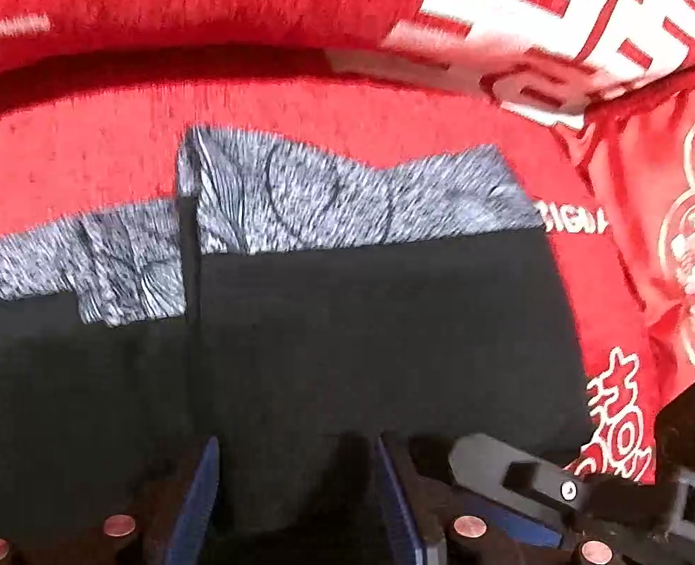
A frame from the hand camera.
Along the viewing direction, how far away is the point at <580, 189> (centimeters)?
Roughly 38.2 cm.

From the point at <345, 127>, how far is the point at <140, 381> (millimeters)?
Roughly 186 mm.

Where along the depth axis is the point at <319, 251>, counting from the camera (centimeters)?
Roughly 17.0 cm.

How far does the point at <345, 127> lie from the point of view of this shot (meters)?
Roughly 0.251 m.

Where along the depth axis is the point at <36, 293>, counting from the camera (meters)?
Roughly 0.125 m.

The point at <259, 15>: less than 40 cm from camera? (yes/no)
Yes.

